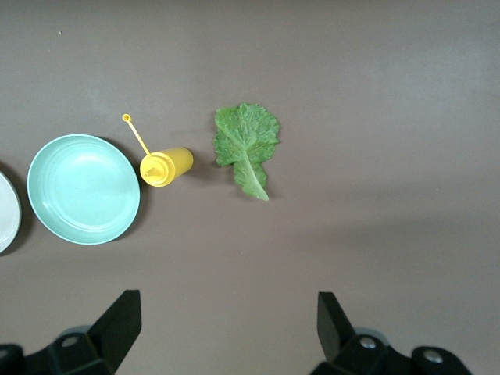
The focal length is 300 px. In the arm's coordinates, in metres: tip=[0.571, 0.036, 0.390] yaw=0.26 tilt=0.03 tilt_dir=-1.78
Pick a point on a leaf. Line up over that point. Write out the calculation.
Leaf: pixel (245, 141)
Going straight down, the gripper lands at: (246, 192)
Gap right in the image ≈ 0.000 m
Gap up in the image ≈ 0.088 m
Image right, in the arm's axes = (cos(yaw), sin(yaw)) = (cos(0.26), sin(0.26)) = (0.966, 0.257)
Image up, in the arm's axes = (-sin(yaw), cos(yaw)) = (-0.257, 0.966)
Move = gap right × image right + gap up × image up = 0.000 × (0.966, 0.257) + 0.088 × (-0.257, 0.966) = (-0.023, 0.085) m
Goal = tip + move = (0.571, 0.036) + (-0.023, 0.085) = (0.548, 0.121) m
Length of the move = √((-0.023)² + 0.085²) = 0.088 m
Lined up before moving (within 0.02 m)? 0.088 ≥ 0.02, so no
